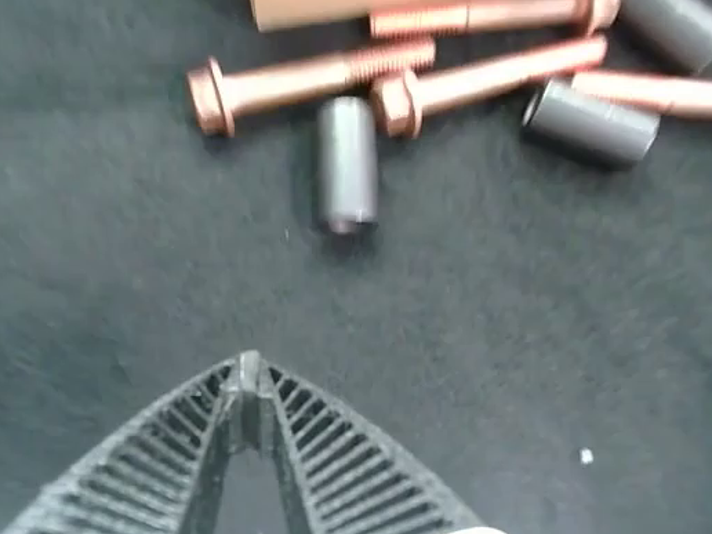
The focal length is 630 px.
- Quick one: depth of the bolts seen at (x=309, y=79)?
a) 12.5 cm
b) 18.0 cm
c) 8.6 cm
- b)
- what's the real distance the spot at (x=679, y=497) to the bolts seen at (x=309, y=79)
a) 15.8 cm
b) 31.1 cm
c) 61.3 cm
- a)
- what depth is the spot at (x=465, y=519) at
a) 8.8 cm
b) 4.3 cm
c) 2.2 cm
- a)
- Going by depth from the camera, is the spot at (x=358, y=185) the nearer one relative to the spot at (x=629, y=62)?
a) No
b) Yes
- b)
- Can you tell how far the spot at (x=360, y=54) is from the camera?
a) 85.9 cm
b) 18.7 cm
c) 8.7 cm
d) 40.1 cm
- b)
